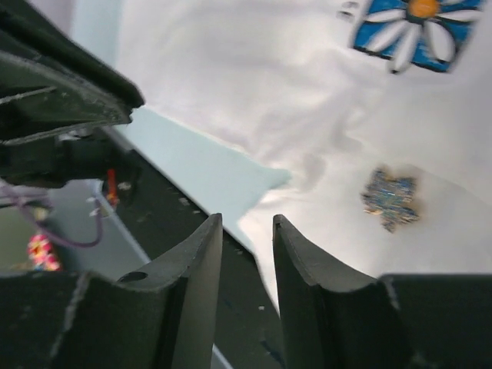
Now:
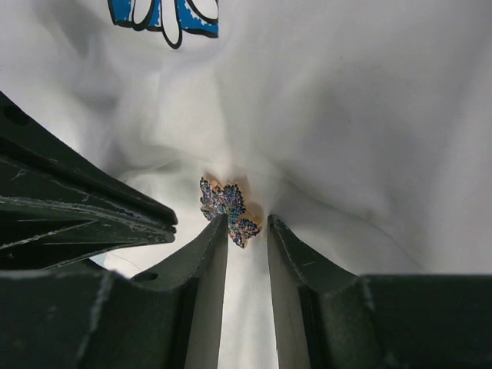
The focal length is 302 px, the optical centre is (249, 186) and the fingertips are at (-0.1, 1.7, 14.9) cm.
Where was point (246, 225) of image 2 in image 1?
[406, 212]
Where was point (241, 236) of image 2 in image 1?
[394, 221]
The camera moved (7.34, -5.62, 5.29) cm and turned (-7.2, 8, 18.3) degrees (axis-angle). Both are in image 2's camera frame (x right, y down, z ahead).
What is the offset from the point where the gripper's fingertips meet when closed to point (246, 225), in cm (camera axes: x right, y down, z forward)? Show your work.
Same point in image 1: (406, 212)
Lens distortion: small
Corrected for the turn = (406, 212) rotated by (7.2, -8, -18.3) degrees = (352, 133)
Parallax in x = 352 - 246 = 106 px
Pixels from centre = 352 - 249 = 103 px
Depth = (focal length * move right - pixels from centre * move ahead) / parallax = (302 * 7.34 - 103 * 5.29) / 106 = (2216.68 - 544.87) / 106 = 1671.81 / 106 = 15.8 cm
Right of the camera = (x - centre x) * depth / focal length = (246 - 249) * 15.8 / 302 = -0.2 cm
Down from the camera = (y - centre y) * depth / focal length = (225 - 186) * 15.8 / 302 = 2.0 cm
From the fingertips = (right, down, depth) - fingertips = (-0.2, 2.0, 15.8) - (-0.1, 1.7, 14.9) = (-0.1, 0.3, 0.9) cm
Would the fingertips close on that exact spot? yes
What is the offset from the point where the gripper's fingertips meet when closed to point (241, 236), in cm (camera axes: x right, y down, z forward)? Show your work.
Same point in image 1: (394, 221)
Lens distortion: small
Corrected for the turn = (394, 221) rotated by (7.2, -8, -18.3) degrees = (343, 144)
Parallax in x = 343 - 241 = 102 px
Pixels from centre = 343 - 249 = 94 px
Depth = (focal length * move right - pixels from centre * move ahead) / parallax = (302 * 7.34 - 94 * 5.29) / 102 = (2216.68 - 497.26) / 102 = 1719.42 / 102 = 16.9 cm
Right of the camera = (x - centre x) * depth / focal length = (241 - 249) * 16.9 / 302 = -0.4 cm
Down from the camera = (y - centre y) * depth / focal length = (236 - 186) * 16.9 / 302 = 2.8 cm
From the fingertips = (right, down, depth) - fingertips = (-0.4, 2.8, 16.9) - (-0.1, 1.7, 14.9) = (-0.3, 1.1, 2.0) cm
Would the fingertips close on that exact spot? no
